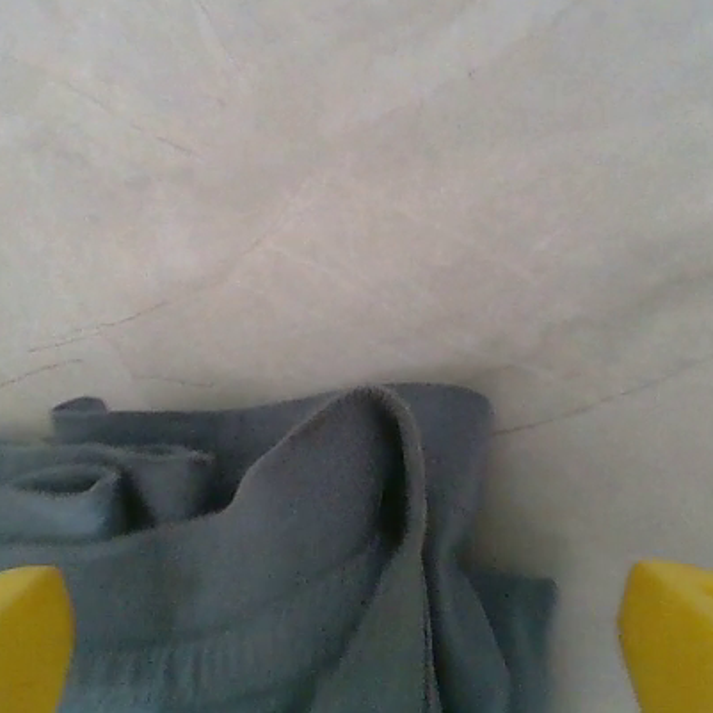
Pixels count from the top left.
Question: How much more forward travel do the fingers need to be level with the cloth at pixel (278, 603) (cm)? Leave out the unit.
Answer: 2.3

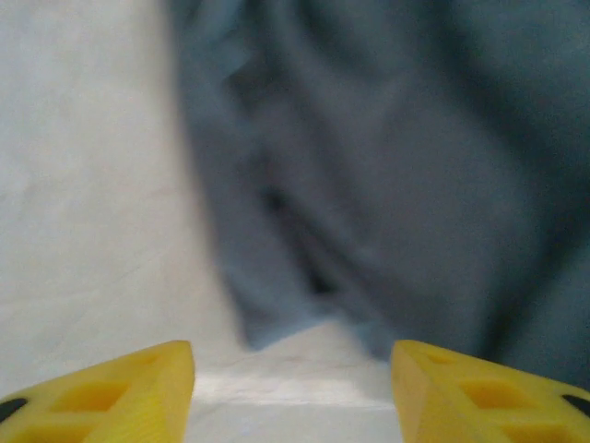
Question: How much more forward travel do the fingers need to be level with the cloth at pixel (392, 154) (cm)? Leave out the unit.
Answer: 13.2

